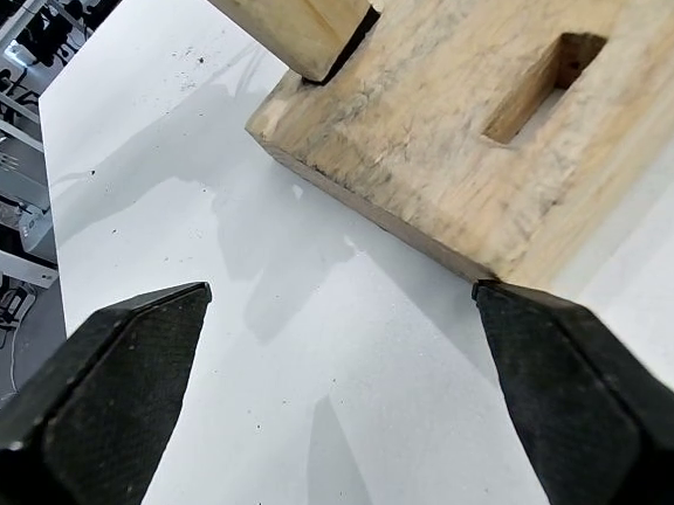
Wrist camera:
Q: For the spot at pixel (x=566, y=116) and the spot at pixel (x=332, y=13), which is farther from the camera?
A: the spot at pixel (x=332, y=13)
Q: What depth would a depth sensor at the camera report for the spot at pixel (x=345, y=360)? I need it in cm.
A: 12.2 cm
Q: Compute the norm of the vector from the spot at pixel (x=345, y=360) to the spot at pixel (x=332, y=13). I need it in cm.
A: 12.7 cm
Q: Okay, the spot at pixel (x=255, y=297) versus the spot at pixel (x=393, y=242): which one's closer to the camera?
A: the spot at pixel (x=393, y=242)
Q: I need to know: is the spot at pixel (x=252, y=20) over 6 cm from the camera?
A: yep
Q: How far are the spot at pixel (x=289, y=488) and the spot at pixel (x=255, y=297) from each other? I need it in cm.
A: 7.5 cm
Q: Guess how far the spot at pixel (x=289, y=488) is from the lens. I need it in cm.
A: 11.4 cm
